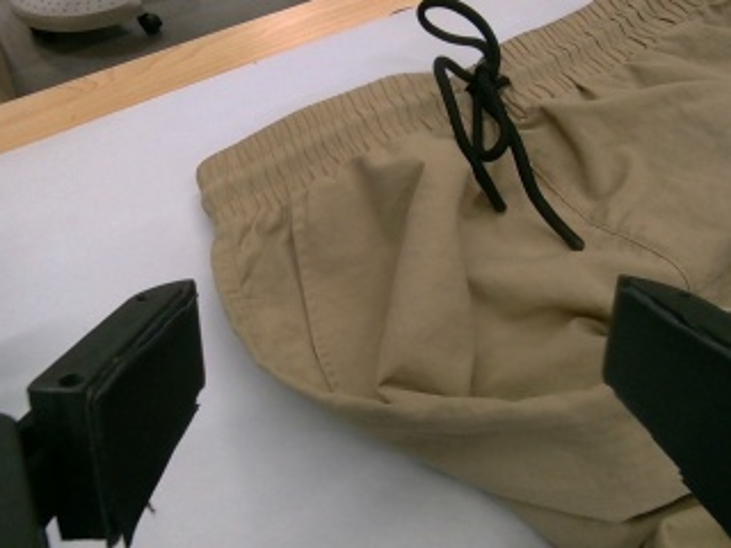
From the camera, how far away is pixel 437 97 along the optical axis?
0.266 m

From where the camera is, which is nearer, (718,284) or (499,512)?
(499,512)

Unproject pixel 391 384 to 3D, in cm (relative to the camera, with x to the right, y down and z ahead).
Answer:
(0.9, 4.0, 17.9)

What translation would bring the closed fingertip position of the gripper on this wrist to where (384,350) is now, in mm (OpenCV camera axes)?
(1, 20, 67)

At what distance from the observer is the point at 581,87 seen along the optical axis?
0.930 ft

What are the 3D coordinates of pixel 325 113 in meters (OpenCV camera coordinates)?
(-0.021, -0.083, 0.256)

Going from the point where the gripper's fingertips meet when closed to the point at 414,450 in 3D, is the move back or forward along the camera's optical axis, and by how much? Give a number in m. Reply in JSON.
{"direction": "forward", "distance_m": 0.067}

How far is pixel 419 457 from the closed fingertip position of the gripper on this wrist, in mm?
93

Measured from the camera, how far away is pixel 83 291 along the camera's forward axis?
0.237 m

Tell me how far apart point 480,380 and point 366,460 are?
2.14 inches

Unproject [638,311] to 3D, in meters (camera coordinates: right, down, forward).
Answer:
(0.047, 0.007, 0.087)

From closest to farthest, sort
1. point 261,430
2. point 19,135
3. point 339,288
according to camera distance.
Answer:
point 261,430, point 339,288, point 19,135

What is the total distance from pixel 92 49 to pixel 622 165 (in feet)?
5.571

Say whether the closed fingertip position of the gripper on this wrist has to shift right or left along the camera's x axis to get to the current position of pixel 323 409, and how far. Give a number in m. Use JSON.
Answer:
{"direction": "left", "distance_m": 0.023}

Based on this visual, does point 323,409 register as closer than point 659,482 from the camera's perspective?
No

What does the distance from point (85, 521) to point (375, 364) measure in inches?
5.70

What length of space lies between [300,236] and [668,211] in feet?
0.551

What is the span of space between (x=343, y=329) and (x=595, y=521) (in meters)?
0.114

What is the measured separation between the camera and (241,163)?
0.834 feet

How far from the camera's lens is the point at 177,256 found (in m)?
0.248

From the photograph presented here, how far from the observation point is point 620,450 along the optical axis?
0.167 m

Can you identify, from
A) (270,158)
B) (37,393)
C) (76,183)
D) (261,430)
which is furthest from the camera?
(76,183)

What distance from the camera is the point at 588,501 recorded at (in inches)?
6.57

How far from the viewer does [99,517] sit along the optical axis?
2.52 inches

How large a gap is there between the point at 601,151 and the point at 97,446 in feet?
0.855

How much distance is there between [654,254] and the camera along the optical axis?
212 millimetres
